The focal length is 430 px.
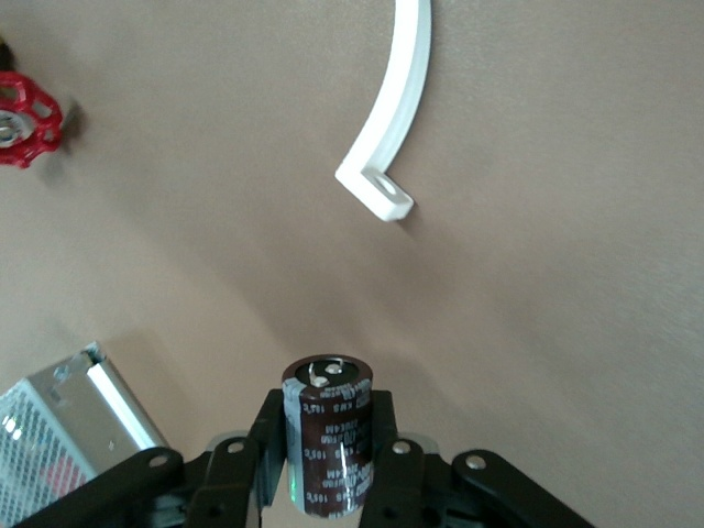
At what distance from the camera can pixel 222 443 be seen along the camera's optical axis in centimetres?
12.0

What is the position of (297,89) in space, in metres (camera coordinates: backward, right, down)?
(-0.174, -0.024, -0.074)

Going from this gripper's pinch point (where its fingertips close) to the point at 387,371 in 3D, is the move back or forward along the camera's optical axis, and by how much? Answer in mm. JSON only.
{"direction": "forward", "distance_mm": 32}

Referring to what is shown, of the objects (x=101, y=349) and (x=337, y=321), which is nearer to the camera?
(x=337, y=321)

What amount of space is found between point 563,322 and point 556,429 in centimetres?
4.9

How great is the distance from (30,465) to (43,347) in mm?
70

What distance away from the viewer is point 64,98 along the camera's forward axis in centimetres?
21.2

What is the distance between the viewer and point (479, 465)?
0.107 metres

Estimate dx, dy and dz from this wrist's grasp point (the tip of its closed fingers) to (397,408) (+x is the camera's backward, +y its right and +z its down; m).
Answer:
(-0.036, 0.030, 0.004)

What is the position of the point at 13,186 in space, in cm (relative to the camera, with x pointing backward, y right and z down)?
(-23.9, -19.3, -4.7)

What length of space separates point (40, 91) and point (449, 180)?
191 millimetres

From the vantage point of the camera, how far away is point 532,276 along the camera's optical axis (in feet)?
0.546

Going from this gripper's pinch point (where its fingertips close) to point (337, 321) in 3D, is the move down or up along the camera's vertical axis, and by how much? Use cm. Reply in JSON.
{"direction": "up", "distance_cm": 3.8}

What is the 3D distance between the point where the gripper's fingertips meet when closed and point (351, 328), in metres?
0.048

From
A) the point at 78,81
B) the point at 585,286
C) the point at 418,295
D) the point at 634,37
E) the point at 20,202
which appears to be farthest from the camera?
the point at 20,202

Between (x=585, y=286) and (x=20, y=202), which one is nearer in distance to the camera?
(x=585, y=286)

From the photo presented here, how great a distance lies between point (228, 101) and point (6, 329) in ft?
0.736

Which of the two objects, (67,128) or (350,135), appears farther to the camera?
(67,128)

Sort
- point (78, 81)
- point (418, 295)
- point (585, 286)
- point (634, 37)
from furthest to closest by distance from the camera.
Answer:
point (78, 81)
point (418, 295)
point (585, 286)
point (634, 37)

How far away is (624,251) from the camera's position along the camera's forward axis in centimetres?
15.4

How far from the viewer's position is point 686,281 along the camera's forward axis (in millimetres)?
151

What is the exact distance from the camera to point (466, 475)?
0.105 m

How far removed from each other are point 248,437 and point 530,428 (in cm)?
12.4

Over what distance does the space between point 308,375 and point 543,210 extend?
0.105 metres

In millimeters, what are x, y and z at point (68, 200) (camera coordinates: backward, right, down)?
(-230, -156, -37)

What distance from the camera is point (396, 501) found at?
0.292 ft

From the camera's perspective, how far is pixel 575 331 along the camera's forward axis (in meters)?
0.167
